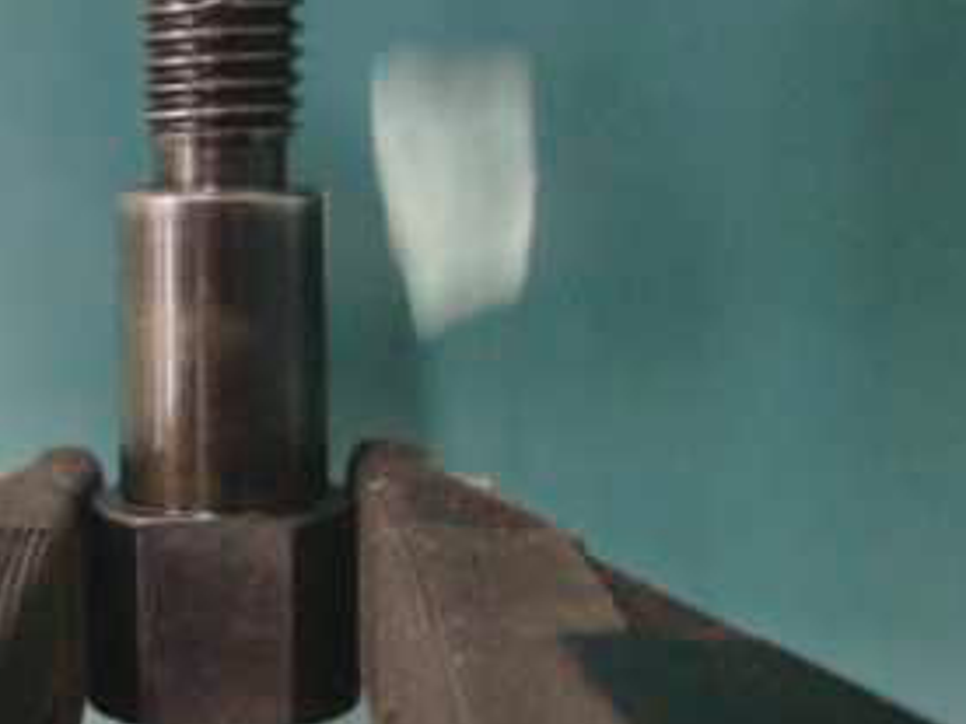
the tape scrap, width
Answer: 1.2 centimeters
how far is the shaft at (225, 330) from the tape scrap at (456, 180) in real life
Answer: 3.3 centimeters
Which is further off, the shaft or the tape scrap?
Answer: the tape scrap
